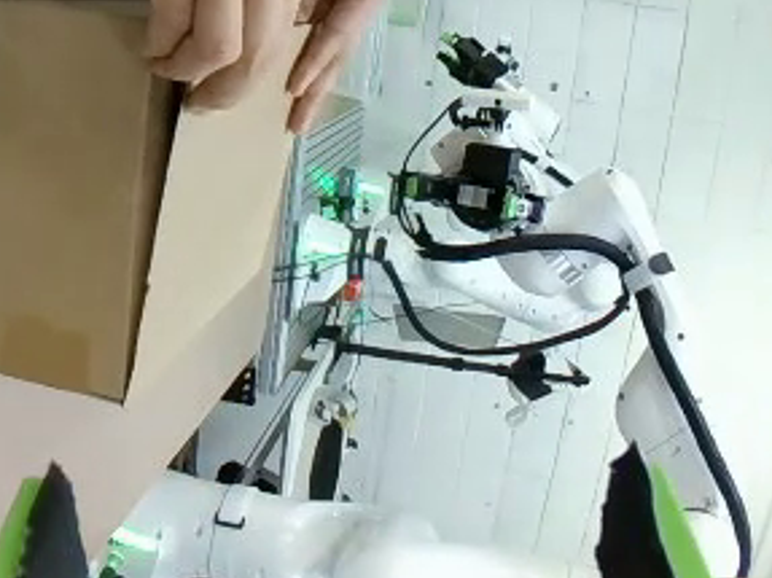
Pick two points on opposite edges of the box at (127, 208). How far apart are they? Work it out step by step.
Real size ≈ 17.6 cm
Endpoints: (113, 398), (142, 12)
Apparent size = √((142 - 113)² + (398 - 12)²) = 387 px
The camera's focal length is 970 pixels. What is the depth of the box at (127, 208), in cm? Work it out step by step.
Distance from the camera = focal length · real size / apparent size = 970 · 17.6 / 387 = 44.1 cm
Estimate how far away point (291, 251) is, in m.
1.918
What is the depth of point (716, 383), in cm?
327.2
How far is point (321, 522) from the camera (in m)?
1.015
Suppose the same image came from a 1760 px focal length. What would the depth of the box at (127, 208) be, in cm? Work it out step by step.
Distance from the camera = focal length · real size / apparent size = 1760 · 17.6 / 387 = 80.0 cm
